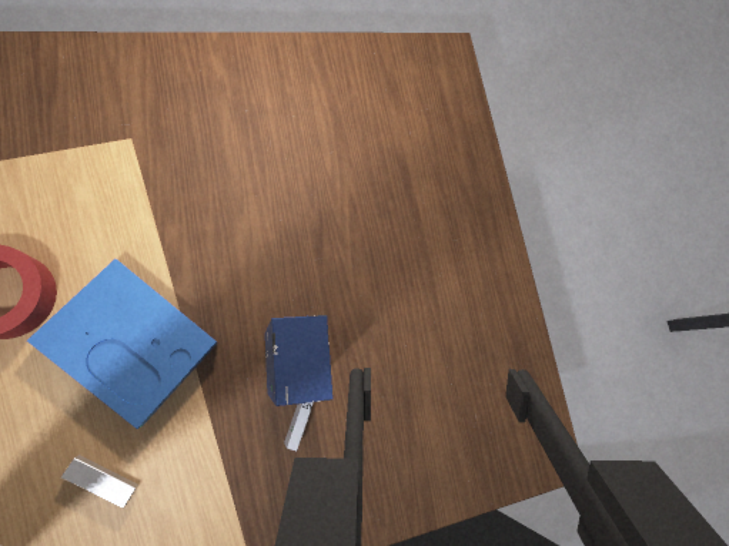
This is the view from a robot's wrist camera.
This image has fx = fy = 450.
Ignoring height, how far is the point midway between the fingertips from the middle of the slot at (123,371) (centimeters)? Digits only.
22
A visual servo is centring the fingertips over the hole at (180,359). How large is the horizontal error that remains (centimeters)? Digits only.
15
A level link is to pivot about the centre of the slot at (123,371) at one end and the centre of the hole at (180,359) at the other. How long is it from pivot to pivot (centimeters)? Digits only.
7
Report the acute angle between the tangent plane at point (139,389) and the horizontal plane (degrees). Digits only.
0
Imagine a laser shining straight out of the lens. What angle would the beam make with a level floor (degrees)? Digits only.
72
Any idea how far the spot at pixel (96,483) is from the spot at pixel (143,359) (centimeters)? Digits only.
16
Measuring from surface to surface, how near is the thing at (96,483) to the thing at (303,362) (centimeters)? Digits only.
19
